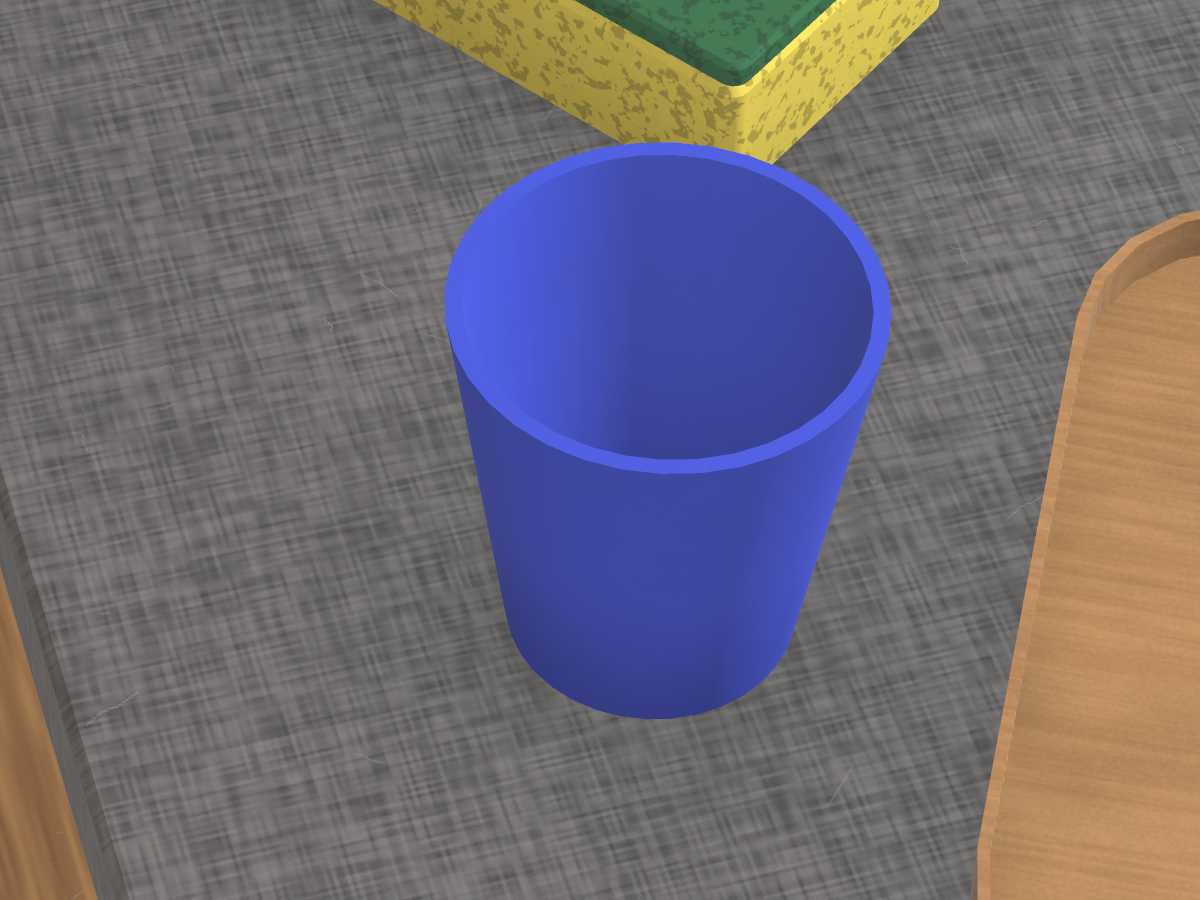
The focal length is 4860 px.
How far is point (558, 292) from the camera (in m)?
0.84
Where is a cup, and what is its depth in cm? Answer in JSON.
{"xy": [662, 364], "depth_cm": 85.9}
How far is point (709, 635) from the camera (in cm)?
82.8
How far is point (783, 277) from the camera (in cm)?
83.6
